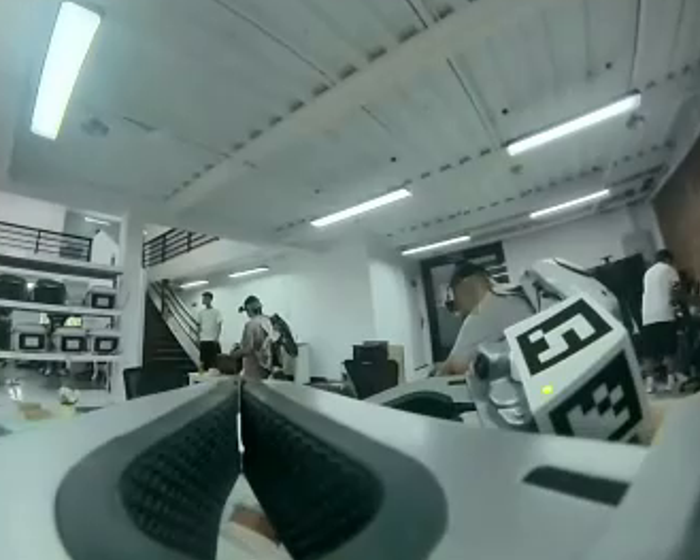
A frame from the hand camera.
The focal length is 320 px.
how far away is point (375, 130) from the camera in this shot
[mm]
2723 mm
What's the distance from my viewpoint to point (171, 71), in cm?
153.2 cm
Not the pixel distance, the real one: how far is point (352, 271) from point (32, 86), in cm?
455.0 cm
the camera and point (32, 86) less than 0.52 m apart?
no
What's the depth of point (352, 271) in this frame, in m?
5.076 m
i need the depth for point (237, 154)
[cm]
261.2 cm
